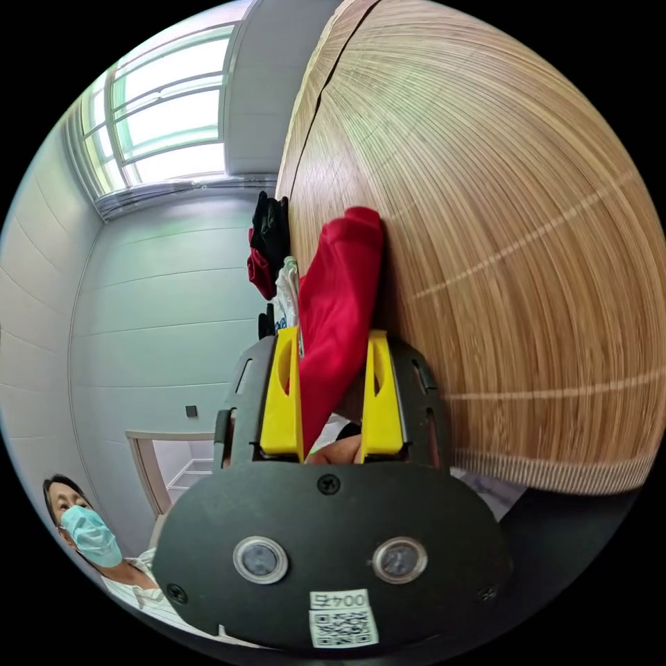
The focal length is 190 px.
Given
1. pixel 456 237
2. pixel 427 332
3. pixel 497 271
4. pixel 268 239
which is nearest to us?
pixel 497 271

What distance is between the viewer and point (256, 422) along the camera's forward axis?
66 mm

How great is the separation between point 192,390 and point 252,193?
2.412 m

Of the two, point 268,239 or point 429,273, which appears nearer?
point 429,273

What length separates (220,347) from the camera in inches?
63.09

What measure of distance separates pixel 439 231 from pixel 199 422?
2024 millimetres

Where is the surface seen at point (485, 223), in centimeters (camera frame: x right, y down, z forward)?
(8.2, -6.2, 7.5)

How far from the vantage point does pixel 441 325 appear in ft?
0.375

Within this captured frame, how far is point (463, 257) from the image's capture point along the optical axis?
93 mm

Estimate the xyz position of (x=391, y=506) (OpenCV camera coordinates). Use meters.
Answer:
(0.015, 0.045, 0.038)

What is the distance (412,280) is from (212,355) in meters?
1.866

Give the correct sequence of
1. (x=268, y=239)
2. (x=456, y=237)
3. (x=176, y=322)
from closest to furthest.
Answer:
(x=456, y=237), (x=268, y=239), (x=176, y=322)

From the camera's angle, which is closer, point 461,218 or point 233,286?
point 461,218

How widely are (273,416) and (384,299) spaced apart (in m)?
0.137

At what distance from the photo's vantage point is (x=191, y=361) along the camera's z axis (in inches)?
58.65

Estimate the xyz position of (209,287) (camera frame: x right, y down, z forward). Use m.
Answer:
(-1.244, -0.504, 1.657)

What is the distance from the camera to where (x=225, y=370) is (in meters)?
1.582

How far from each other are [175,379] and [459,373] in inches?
80.87

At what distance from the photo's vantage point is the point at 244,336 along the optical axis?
5.546ft

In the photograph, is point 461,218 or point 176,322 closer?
point 461,218

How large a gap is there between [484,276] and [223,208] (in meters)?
2.725

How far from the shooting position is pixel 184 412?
1.377 metres

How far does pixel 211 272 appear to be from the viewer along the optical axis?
1.683 metres
